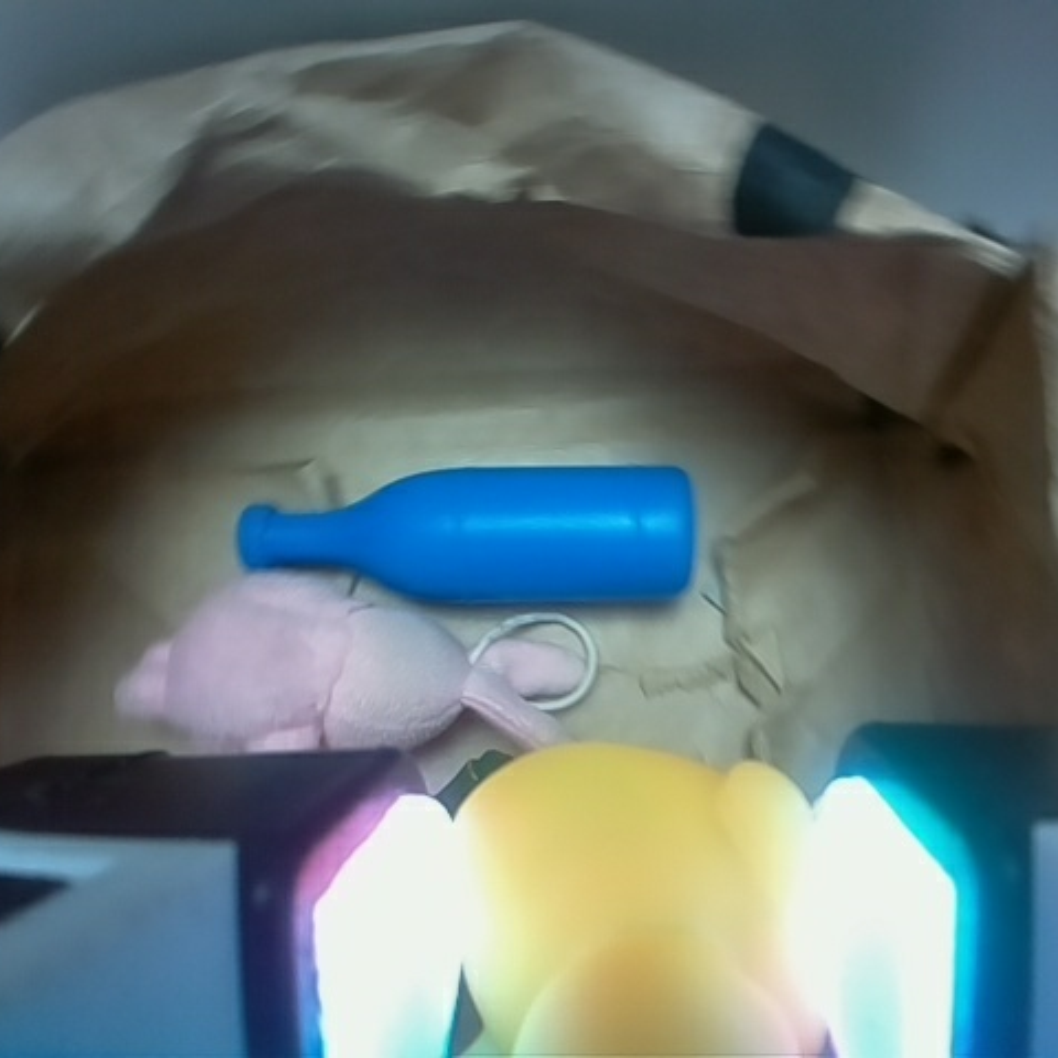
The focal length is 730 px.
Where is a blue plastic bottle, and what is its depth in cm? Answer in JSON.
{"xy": [481, 536], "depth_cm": 17.1}
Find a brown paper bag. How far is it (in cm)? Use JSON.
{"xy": [481, 265], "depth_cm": 17.5}
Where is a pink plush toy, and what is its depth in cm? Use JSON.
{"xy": [318, 673], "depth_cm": 15.1}
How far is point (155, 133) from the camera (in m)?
0.113
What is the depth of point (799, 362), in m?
0.200
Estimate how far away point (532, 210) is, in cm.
14.2
